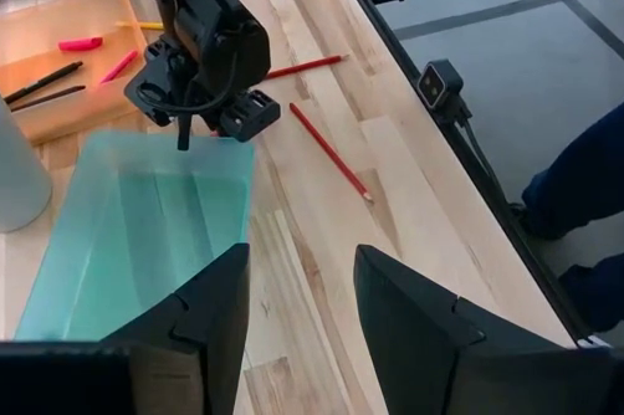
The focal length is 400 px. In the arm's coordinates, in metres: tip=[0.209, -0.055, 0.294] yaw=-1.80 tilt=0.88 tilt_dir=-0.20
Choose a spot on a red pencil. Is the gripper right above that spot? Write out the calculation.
Red pencil: pixel (348, 173)
Going straight down, the gripper lands at: (294, 381)
Gap right in the picture ≈ 0.070 m
Gap up in the picture ≈ 0.227 m
Picture right, in the arm's axes = (cos(yaw), sin(yaw)) = (cos(-1.80), sin(-1.80)) = (-0.227, -0.974)
Picture up, in the arm's axes = (-sin(yaw), cos(yaw)) = (0.974, -0.227)
Move = gap right * picture right + gap up * picture up = 0.070 * (-0.227, -0.974) + 0.227 * (0.974, -0.227) = (0.205, -0.120) m
Target = tip + move = (0.209, -0.055) + (0.205, -0.120) = (0.414, -0.175) m
Length of the move = sqrt(0.205^2 + (-0.120)^2) = 0.238 m
Lined up (within 0.02 m)? 0.238 >= 0.02, so no
